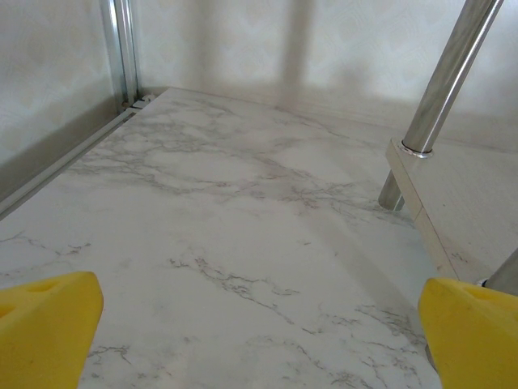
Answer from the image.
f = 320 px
Say the depth of the silver shelf leg at (475, 19). -> About 8.6 inches from the camera.
How far is the silver shelf leg at (475, 19) laterally from where the fingertips are? -> Roughly 5.8 inches right for the silver shelf leg at (475, 19).
In camera terms, does the TCP go up or down to point at the silver shelf leg at (475, 19)? -> Direction: up.
